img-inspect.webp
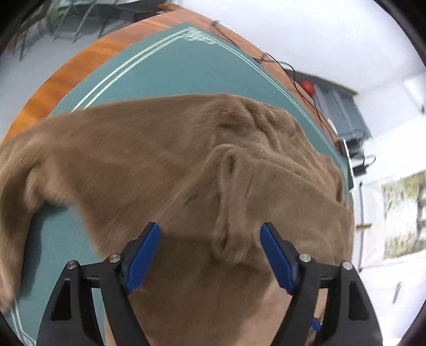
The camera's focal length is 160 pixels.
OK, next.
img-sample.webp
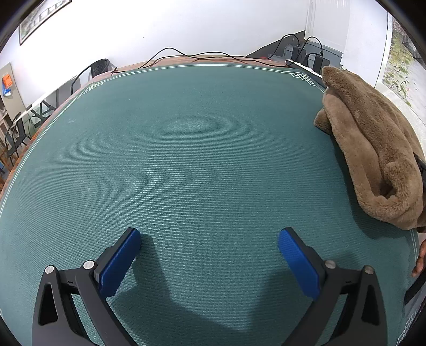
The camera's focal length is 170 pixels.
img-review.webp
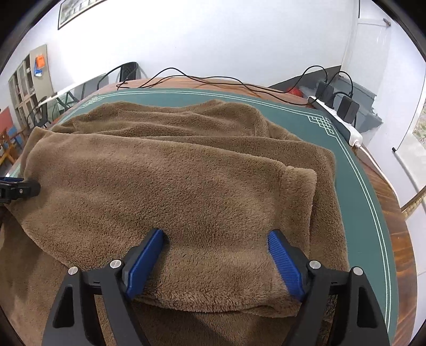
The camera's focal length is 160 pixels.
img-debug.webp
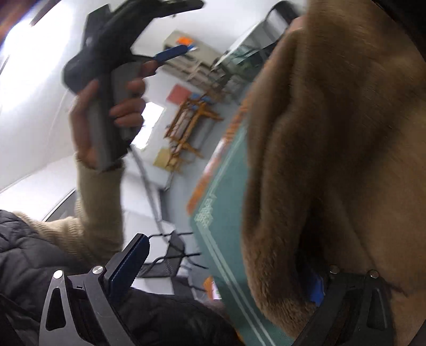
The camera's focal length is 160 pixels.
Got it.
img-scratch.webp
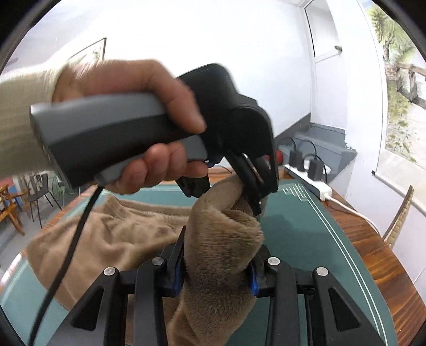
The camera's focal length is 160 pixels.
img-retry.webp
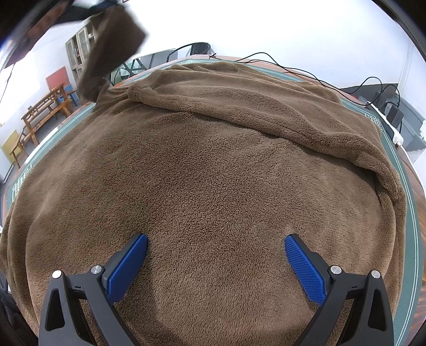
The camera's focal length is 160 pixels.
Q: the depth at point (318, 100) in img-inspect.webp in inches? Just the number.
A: 54.8
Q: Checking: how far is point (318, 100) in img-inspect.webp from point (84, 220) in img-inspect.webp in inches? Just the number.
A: 80.8
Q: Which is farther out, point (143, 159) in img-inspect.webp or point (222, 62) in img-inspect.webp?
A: point (222, 62) in img-inspect.webp
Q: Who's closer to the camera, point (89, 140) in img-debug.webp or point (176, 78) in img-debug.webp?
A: point (89, 140) in img-debug.webp
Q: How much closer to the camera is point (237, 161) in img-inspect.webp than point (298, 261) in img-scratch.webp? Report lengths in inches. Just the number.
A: 3.8
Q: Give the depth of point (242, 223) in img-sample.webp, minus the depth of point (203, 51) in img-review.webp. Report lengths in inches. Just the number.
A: -48.0
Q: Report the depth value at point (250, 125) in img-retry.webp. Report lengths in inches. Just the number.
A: 7.5
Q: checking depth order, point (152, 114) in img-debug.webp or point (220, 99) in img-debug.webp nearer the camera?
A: point (220, 99) in img-debug.webp
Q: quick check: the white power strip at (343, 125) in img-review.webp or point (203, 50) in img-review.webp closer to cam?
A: white power strip at (343, 125) in img-review.webp
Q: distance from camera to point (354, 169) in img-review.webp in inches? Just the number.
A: 8.5
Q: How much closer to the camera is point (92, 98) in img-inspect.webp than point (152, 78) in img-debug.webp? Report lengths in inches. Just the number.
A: 127.9
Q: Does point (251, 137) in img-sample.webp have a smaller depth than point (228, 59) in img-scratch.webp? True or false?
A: True
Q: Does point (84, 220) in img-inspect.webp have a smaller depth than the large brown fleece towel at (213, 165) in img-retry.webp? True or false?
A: True
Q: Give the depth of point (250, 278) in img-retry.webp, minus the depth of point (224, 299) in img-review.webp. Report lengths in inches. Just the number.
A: 0.9
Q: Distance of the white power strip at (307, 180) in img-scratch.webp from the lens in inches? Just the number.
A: 19.4
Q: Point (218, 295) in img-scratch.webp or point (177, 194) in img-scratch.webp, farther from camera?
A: point (177, 194) in img-scratch.webp
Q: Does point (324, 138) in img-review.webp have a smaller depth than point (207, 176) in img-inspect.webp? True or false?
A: False
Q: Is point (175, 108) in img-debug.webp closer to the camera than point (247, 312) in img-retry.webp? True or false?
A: False
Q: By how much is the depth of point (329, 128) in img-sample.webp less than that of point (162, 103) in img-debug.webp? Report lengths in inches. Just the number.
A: 141.3
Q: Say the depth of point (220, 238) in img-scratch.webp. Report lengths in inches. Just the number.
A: 3.2
